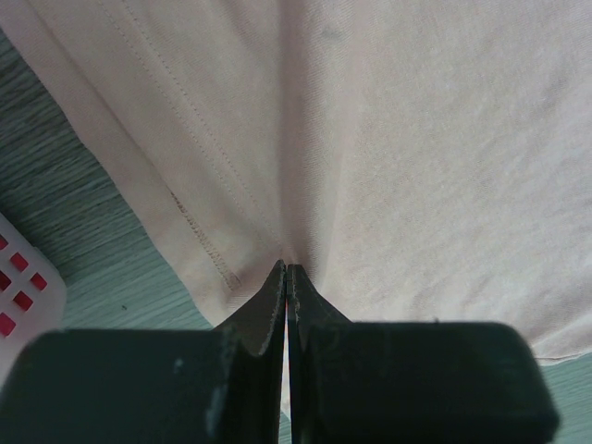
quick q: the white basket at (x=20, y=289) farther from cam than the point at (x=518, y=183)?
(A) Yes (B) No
(B)
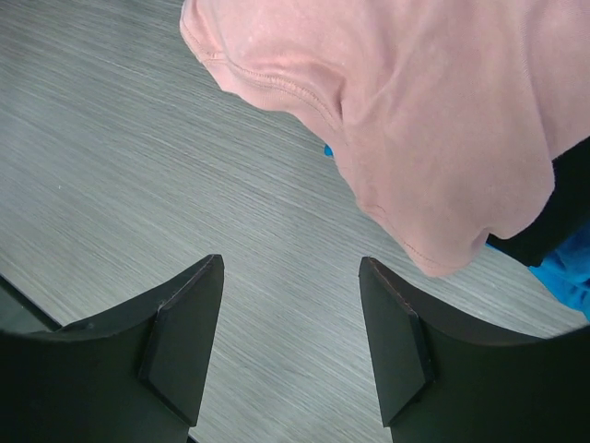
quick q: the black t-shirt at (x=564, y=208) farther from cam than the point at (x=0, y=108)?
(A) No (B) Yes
(A)
